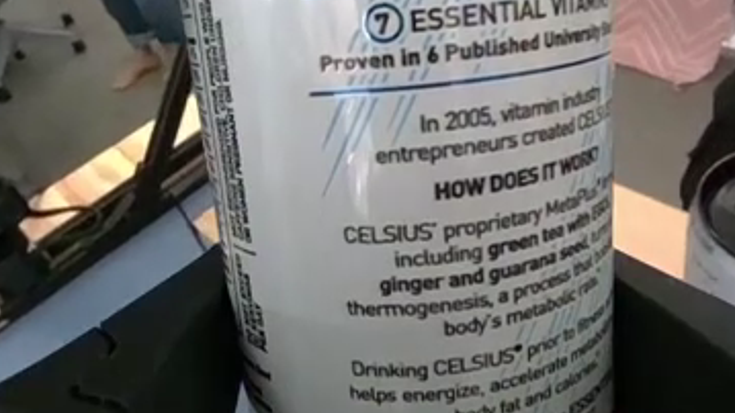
how far away is the point at (369, 103) from the camera in this shot
Roughly is fine. Answer in a sentence. Judging by eye, the point at (369, 103) is 7 centimeters from the camera.
Compute the depth of the point at (473, 256) in camera coordinates. Roughly is fine. Answer in a sentence. The point at (473, 256) appears at a camera distance of 7 centimeters.
Given 5 centimeters, is the point at (385, 266) nearer the camera than that? No
For this image, determine the depth of the point at (426, 285). Roughly is fine. Answer in a sentence. From the viewpoint of this photo, the point at (426, 285) is 7 centimeters away.
Say the depth of the point at (424, 193). Roughly is fine. Answer in a sentence. Measured from the camera, the point at (424, 193) is 7 centimeters away.
